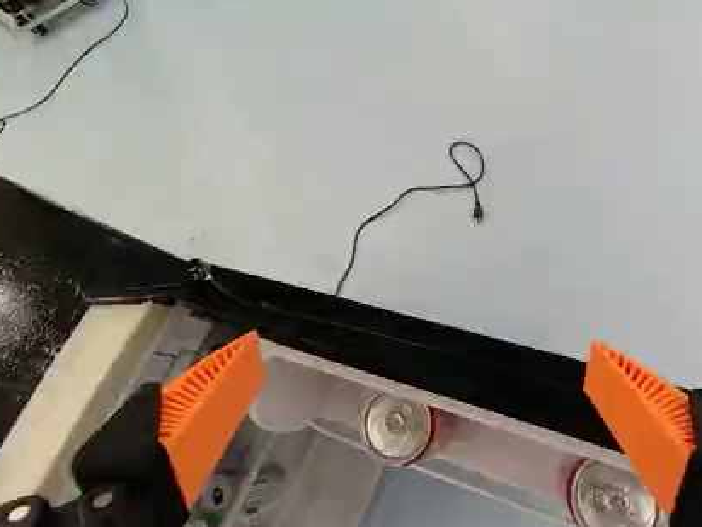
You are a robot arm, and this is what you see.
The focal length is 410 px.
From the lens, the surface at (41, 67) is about 91.6 in away.
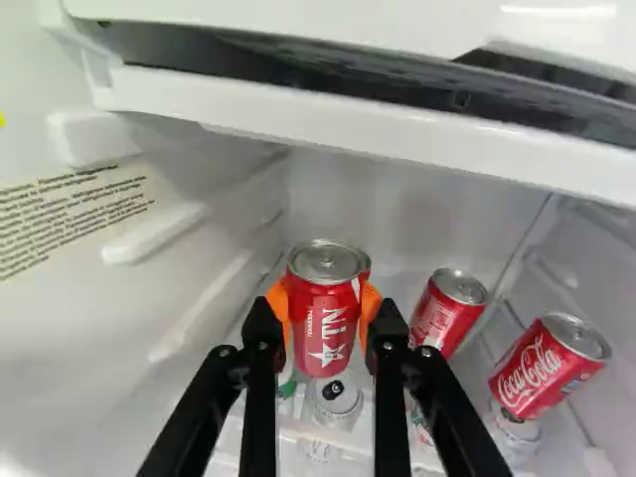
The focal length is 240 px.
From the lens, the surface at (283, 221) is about 15.8 in away.
